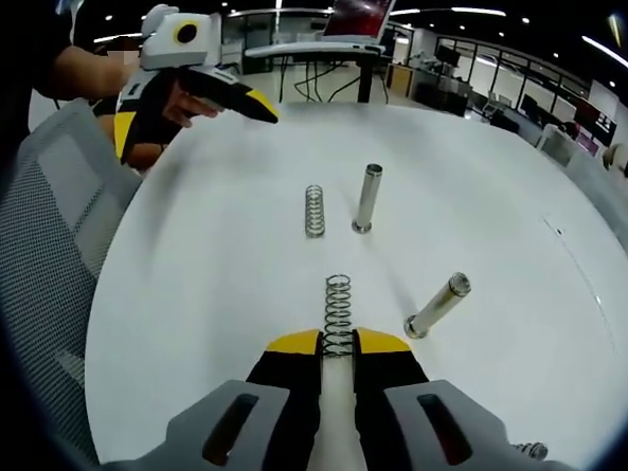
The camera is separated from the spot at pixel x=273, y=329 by 12.6 cm.
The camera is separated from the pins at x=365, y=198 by 15.9 cm.
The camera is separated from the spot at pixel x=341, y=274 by 15.4 cm.
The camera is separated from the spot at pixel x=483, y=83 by 323.9 cm.
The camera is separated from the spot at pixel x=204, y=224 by 18.4 cm.
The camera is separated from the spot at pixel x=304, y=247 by 17.0 cm.
